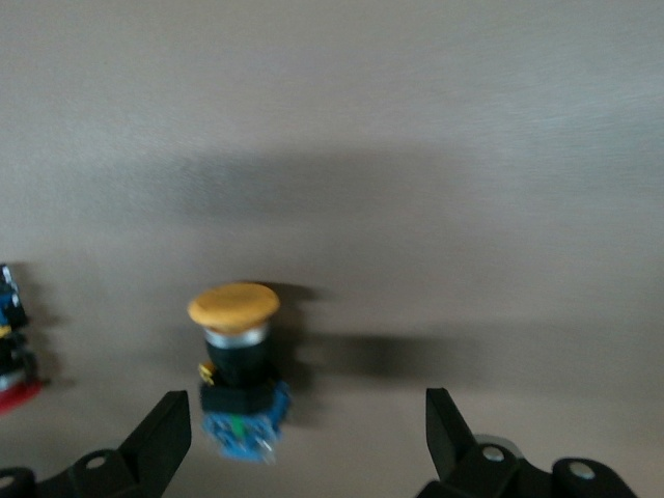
Query: Is it the case that the spot at 28,191 is closer to the camera than the spot at 597,463?
Result: Nope.
